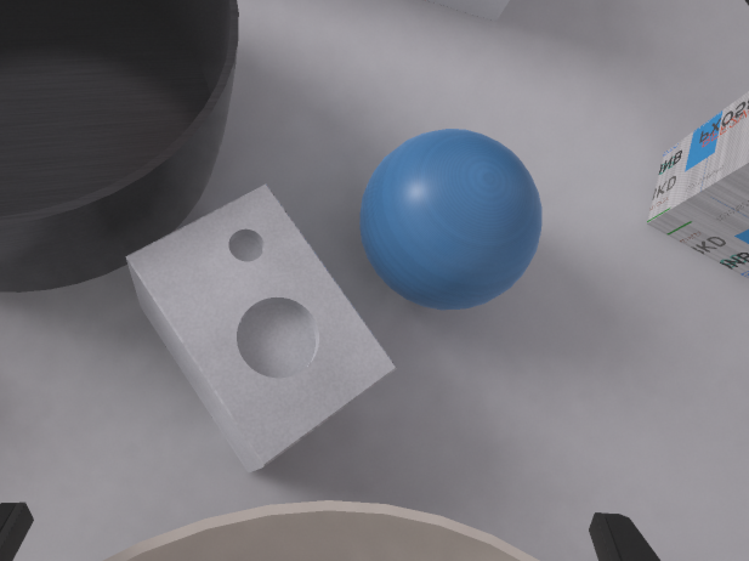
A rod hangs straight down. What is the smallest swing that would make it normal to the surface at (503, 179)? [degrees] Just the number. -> 9
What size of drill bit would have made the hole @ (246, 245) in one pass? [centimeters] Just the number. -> 1
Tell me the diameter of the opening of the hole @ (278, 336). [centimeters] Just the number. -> 2
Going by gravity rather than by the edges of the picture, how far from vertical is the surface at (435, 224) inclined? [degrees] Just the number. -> 52
